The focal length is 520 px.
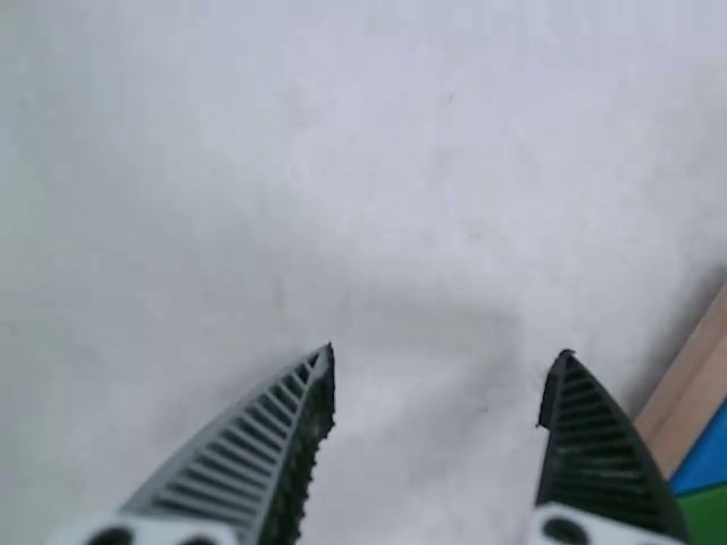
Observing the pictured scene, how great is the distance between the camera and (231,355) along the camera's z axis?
5.62 inches

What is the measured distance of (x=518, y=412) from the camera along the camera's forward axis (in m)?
0.147

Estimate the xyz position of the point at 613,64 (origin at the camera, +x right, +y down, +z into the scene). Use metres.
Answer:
(0.065, -0.050, 0.128)

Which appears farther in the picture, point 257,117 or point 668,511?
point 257,117

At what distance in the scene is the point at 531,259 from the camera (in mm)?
138

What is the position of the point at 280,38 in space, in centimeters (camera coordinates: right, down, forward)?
(-1.7, -5.5, 12.5)

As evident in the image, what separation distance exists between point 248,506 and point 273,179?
7.7 cm

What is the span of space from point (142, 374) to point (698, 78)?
16.3cm

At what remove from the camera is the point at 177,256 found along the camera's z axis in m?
0.137

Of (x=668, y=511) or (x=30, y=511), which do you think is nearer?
(x=668, y=511)

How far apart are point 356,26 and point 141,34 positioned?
0.169 feet

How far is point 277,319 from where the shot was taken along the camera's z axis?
0.141 meters

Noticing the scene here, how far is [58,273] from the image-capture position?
0.137 metres

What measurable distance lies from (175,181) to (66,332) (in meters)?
0.052

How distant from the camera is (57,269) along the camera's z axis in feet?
0.448

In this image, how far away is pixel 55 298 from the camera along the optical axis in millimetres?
139

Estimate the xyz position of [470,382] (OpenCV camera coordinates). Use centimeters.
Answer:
(3.3, 3.3, 14.5)

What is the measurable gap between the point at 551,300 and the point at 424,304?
34mm

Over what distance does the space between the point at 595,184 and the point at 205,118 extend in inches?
3.97

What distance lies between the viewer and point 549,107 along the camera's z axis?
13.0 centimetres
